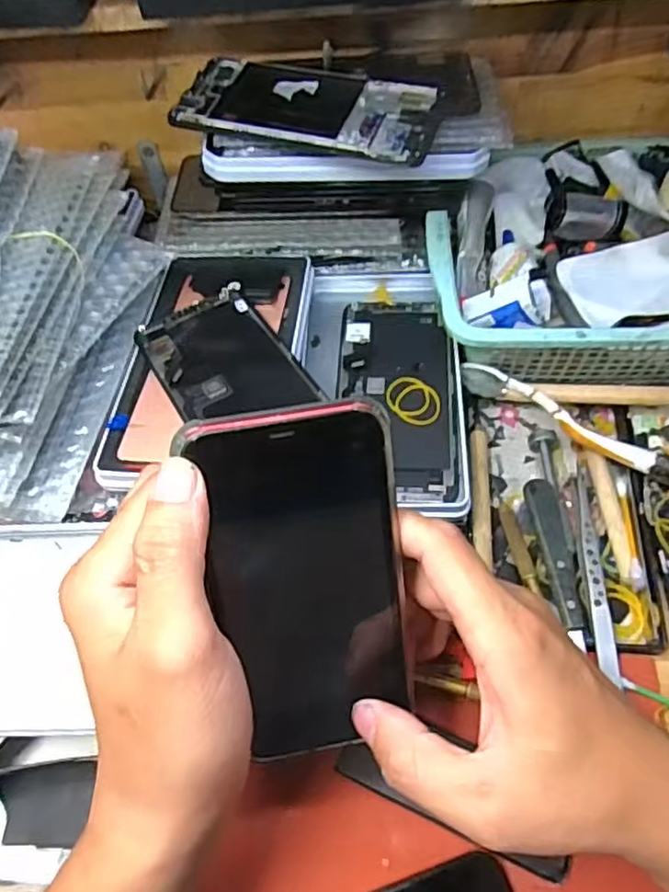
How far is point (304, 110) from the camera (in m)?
0.387
